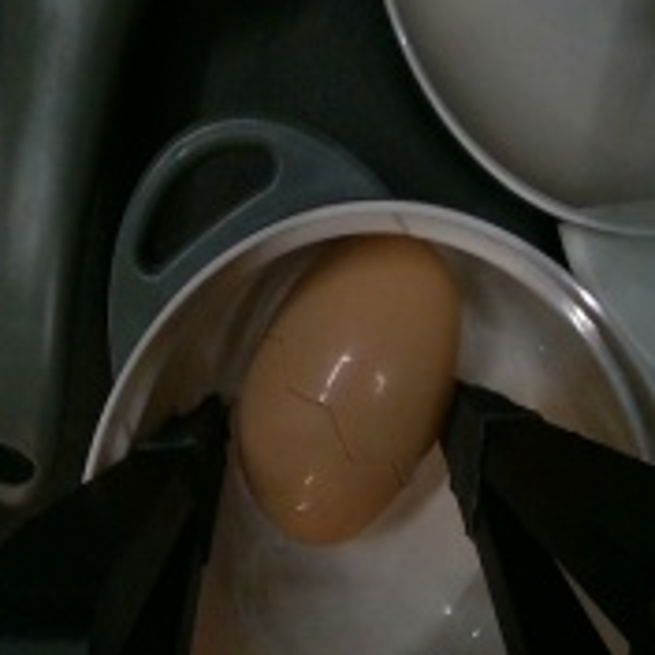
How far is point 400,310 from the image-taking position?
0.387 ft

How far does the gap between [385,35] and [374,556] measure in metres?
0.099

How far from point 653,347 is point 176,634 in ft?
0.394

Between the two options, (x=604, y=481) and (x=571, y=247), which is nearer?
(x=604, y=481)

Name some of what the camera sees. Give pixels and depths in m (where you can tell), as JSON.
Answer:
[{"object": "small metal bowl", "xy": [589, 374]}, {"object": "brown egg", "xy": [344, 381], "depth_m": 0.119}]

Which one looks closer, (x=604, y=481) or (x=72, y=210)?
(x=604, y=481)

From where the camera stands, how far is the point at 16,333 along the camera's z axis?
4.88 inches

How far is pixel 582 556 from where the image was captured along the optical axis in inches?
3.34

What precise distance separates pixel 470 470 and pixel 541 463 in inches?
1.11

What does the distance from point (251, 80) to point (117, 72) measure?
0.033 m

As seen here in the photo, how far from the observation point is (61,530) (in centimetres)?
8.5

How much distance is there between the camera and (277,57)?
0.141 meters

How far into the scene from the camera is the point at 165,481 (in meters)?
0.100

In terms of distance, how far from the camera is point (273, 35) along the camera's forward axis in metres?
0.141

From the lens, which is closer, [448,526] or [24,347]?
[24,347]

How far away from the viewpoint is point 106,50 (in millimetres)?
121

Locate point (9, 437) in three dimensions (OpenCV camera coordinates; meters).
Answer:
(-0.071, 0.018, 0.126)

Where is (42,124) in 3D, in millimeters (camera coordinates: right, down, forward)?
(-60, -32, 120)
